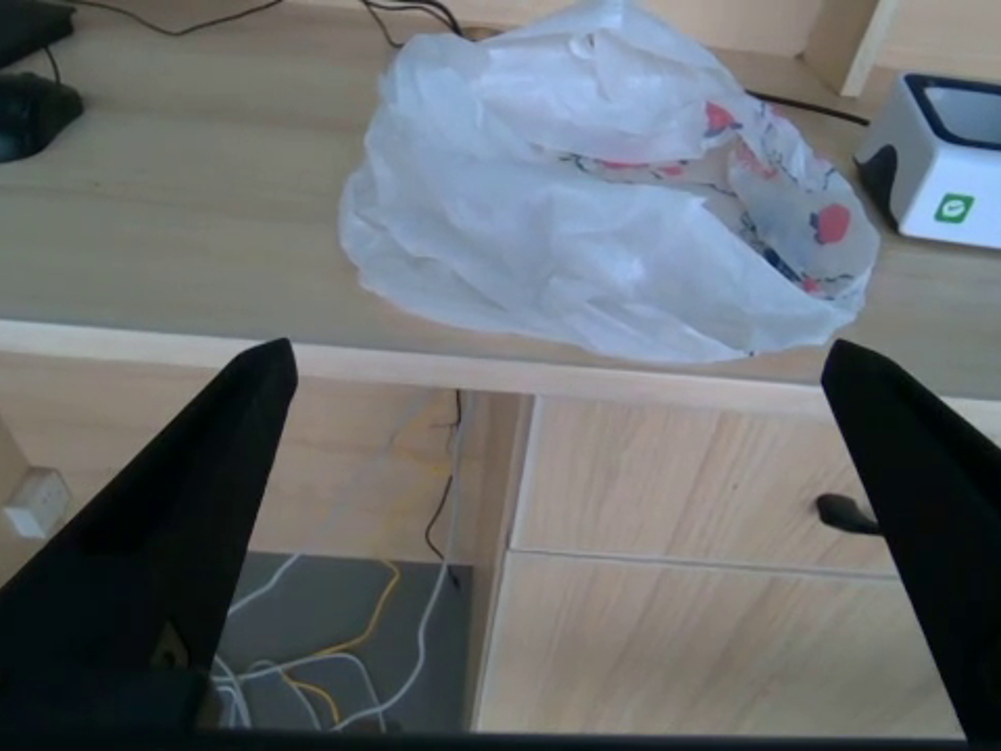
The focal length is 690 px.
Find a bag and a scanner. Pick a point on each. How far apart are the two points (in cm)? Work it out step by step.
Bag: pixel (578, 197), depth ≈ 23.9 cm
Scanner: pixel (985, 157), depth ≈ 41.3 cm
Offset in the image plane ≈ 27.0 cm
Depth offset = 41.3 - 23.9 = 17.4 cm
Total distance = sqrt(offset in the image plane^2 + depth offset^2) = sqrt(27.0^2 + 17.4^2) = 32.1 cm
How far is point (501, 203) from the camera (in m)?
0.252
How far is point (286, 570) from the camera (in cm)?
124.3
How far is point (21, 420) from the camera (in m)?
1.037
